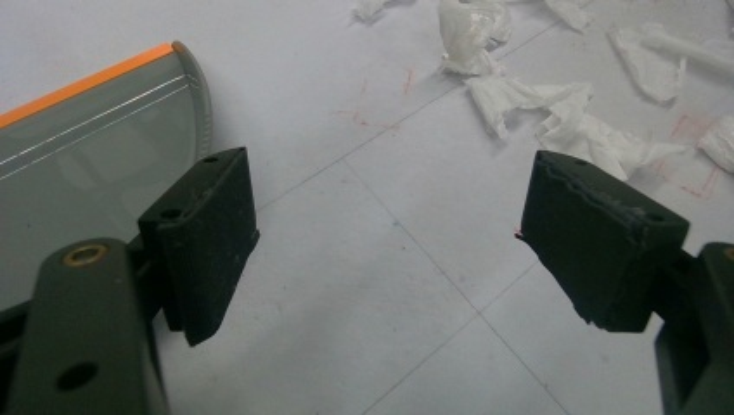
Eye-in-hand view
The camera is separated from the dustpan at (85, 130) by 0.185 m.
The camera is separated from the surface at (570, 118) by 0.182 m.
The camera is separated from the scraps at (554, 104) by 0.187 m.
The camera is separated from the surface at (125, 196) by 0.169 m.
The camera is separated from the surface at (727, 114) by 0.182 m.
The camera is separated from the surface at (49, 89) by 0.200 m.
